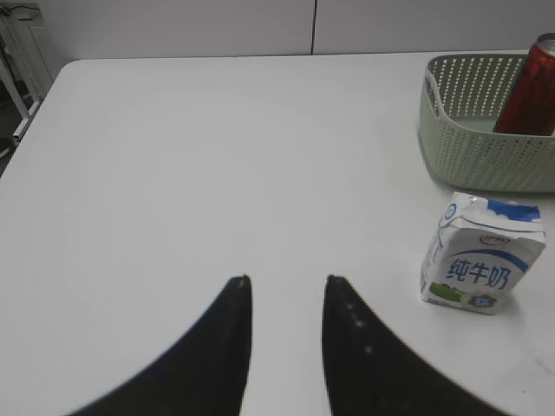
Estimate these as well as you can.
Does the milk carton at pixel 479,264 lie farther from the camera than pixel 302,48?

Nope.

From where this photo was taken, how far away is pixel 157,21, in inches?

Roughly 24.7 inches from the viewpoint.

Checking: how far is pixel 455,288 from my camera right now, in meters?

It's 0.345 meters away.

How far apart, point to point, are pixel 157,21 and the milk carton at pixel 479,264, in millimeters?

Around 542 millimeters.

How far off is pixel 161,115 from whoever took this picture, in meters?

It's about 0.548 meters away.

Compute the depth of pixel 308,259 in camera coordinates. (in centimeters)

It's 39.6 centimeters away.

